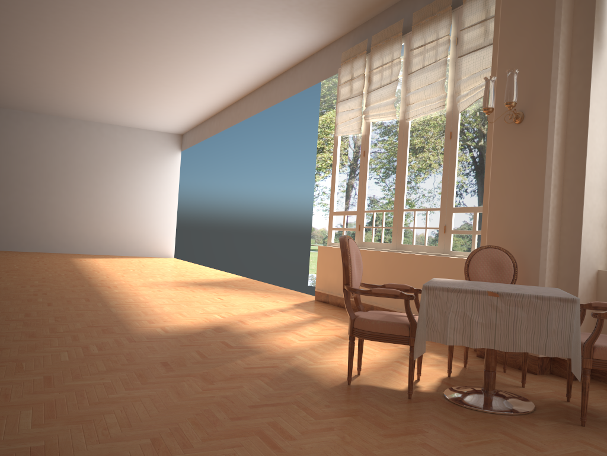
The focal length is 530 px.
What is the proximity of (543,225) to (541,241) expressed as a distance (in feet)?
0.41

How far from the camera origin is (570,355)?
8.69ft

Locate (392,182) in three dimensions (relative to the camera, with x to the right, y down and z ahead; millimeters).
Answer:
(1092, -638, 6476)

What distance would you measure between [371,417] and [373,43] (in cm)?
553

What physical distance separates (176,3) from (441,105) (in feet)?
13.2

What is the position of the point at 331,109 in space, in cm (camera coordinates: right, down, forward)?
(73, -331, 1397)

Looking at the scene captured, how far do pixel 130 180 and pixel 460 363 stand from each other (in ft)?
46.5

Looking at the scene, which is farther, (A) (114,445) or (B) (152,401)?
(B) (152,401)

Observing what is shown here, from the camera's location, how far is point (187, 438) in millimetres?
2257

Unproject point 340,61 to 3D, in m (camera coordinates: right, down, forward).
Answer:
(0.56, -2.63, 8.01)

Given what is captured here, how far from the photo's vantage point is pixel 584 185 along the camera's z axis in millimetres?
3781

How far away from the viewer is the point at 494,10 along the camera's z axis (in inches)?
200

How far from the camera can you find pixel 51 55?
984cm

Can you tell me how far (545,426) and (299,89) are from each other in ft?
24.9

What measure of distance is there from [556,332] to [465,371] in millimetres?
1257

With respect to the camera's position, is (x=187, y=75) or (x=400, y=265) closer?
(x=400, y=265)

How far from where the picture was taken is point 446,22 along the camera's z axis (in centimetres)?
570

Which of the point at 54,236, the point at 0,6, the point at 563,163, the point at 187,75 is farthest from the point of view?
the point at 54,236

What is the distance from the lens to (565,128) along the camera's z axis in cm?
394

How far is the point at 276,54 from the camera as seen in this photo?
8.98 meters

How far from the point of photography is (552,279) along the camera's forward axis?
3908 mm

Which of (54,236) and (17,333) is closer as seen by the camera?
(17,333)

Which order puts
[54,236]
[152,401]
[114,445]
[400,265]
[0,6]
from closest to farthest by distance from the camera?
[114,445] → [152,401] → [400,265] → [0,6] → [54,236]
